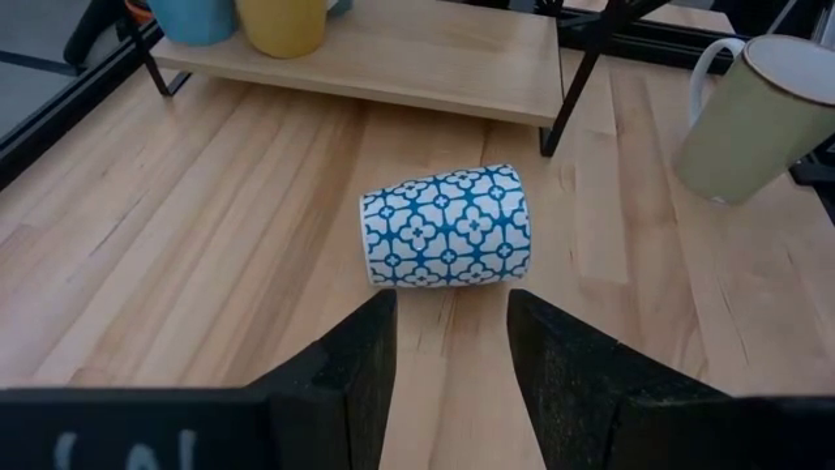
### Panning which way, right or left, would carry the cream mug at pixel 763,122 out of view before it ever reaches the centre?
Left.

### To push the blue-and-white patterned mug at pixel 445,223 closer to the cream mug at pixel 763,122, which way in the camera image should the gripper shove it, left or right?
Right.

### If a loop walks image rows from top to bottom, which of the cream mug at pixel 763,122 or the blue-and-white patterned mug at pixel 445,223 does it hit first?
The cream mug.

